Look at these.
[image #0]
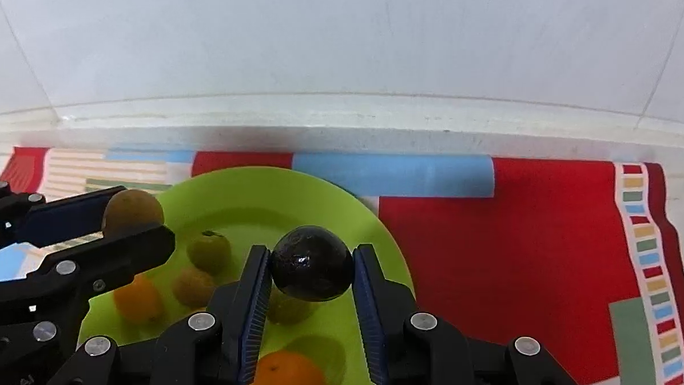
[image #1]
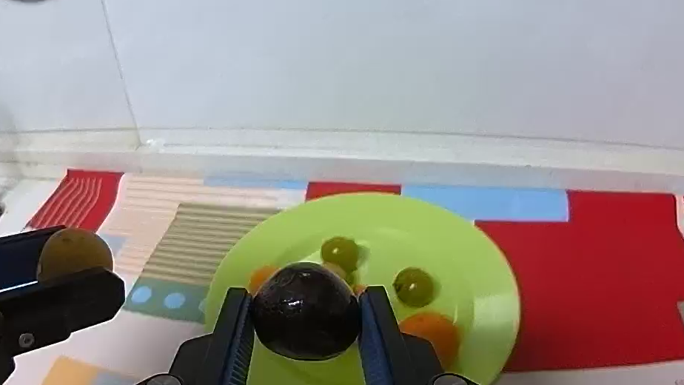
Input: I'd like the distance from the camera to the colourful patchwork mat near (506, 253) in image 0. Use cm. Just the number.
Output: 20.6
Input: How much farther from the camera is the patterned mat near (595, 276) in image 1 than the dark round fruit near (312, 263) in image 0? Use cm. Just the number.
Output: 20.1
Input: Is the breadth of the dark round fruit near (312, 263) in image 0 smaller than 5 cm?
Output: Yep.
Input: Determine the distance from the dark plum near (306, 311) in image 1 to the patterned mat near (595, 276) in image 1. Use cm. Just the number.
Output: 30.6
